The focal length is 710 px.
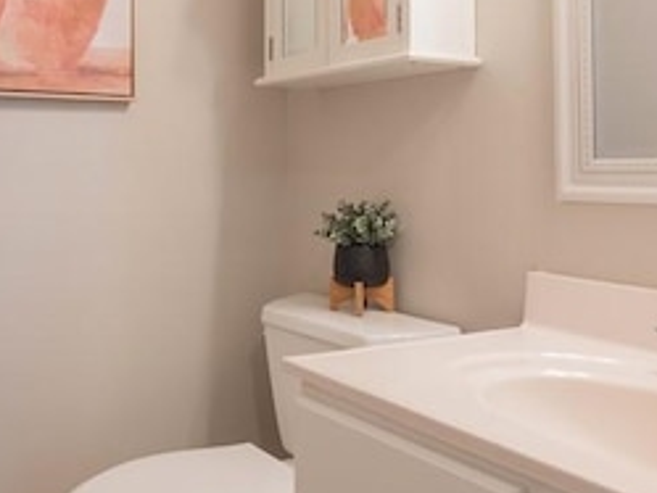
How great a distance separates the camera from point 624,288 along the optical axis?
121 centimetres

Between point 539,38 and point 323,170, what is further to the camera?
point 323,170

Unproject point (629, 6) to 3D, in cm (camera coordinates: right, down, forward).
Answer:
(47, -39, 119)

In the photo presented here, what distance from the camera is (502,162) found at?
54.7 inches

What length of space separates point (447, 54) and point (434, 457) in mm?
797

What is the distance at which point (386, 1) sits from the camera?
1.36m

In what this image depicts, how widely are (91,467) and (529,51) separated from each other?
1309mm

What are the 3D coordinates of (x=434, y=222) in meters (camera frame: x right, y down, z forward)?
(0.20, -0.06, 1.53)

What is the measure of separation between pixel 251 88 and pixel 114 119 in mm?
401

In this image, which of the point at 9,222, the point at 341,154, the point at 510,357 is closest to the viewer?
the point at 510,357

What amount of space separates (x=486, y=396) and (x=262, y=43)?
115 cm

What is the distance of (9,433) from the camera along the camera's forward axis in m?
1.52

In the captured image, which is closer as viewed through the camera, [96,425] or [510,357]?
[510,357]

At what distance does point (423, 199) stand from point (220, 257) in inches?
22.1

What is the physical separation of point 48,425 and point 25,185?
55 centimetres

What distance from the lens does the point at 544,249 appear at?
134 centimetres

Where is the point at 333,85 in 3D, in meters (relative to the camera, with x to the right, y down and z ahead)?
(0.00, -0.40, 1.73)

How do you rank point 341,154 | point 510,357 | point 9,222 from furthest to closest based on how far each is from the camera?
point 341,154 → point 9,222 → point 510,357

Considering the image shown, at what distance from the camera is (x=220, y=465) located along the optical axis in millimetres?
1439

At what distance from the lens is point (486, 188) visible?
1.42 m

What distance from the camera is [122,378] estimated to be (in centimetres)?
168

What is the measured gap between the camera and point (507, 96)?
4.49 feet

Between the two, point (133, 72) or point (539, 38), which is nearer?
point (539, 38)
